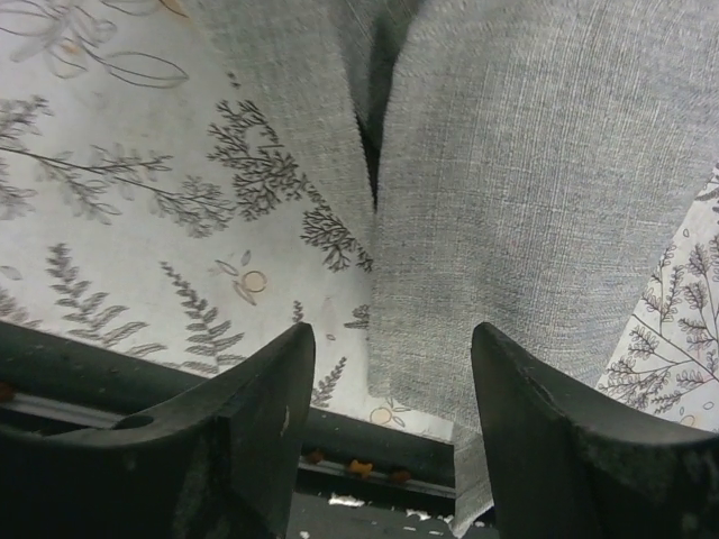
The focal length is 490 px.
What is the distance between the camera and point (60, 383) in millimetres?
163

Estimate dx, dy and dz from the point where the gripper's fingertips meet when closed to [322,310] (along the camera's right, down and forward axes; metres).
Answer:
(-0.023, -0.006, 0.021)

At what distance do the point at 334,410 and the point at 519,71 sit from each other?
13.1 cm

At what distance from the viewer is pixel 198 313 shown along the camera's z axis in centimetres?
16.1

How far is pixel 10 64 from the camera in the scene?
0.430 feet

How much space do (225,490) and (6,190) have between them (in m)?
0.115

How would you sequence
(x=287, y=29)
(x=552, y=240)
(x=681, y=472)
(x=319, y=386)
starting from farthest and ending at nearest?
(x=319, y=386), (x=552, y=240), (x=287, y=29), (x=681, y=472)

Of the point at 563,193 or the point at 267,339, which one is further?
the point at 267,339

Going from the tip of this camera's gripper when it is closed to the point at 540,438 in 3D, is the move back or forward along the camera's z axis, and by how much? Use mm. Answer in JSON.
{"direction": "back", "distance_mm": 74}

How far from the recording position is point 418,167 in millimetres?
147

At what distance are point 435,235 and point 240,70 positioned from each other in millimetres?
75

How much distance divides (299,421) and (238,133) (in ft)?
0.277

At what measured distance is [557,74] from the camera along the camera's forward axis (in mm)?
134

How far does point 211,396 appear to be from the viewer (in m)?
0.091

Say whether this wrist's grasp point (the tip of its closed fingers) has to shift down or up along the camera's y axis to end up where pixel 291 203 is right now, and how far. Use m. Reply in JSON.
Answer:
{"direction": "up", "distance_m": 0.041}

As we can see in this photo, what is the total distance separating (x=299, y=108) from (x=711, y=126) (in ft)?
0.422

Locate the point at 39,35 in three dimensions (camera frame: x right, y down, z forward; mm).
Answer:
(-81, -60, 130)

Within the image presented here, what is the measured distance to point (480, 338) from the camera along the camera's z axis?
13.2 cm

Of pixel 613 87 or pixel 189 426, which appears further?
pixel 613 87

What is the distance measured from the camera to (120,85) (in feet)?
0.449

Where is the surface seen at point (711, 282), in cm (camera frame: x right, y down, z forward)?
(15.5, 0.6, 20.1)

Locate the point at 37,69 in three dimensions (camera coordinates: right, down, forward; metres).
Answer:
(-0.083, -0.052, 0.132)

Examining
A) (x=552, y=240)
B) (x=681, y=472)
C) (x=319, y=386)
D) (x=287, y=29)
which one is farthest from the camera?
(x=319, y=386)

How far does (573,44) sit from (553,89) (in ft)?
0.042

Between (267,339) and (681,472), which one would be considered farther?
(267,339)

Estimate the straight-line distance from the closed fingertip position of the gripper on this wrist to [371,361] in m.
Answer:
0.034

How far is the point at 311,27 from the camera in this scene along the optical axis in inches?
5.11
